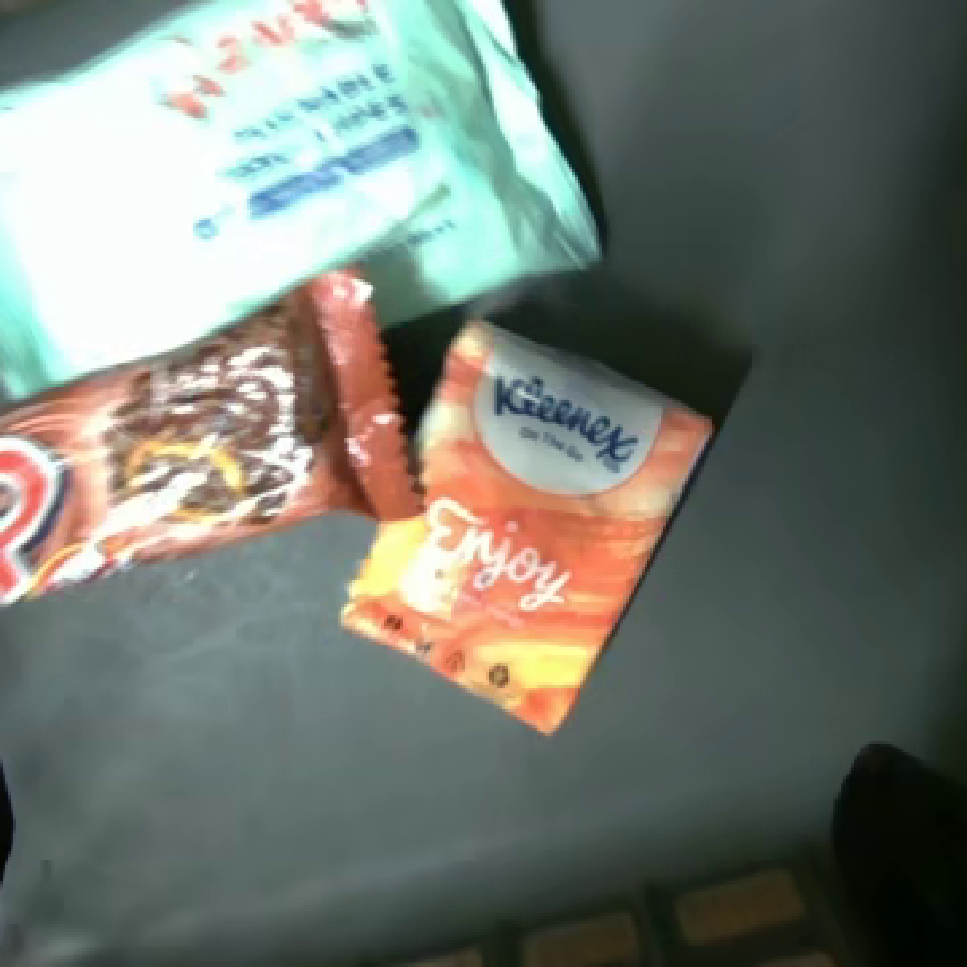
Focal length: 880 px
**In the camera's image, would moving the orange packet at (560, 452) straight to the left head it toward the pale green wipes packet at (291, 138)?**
yes

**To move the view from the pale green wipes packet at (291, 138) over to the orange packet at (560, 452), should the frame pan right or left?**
right

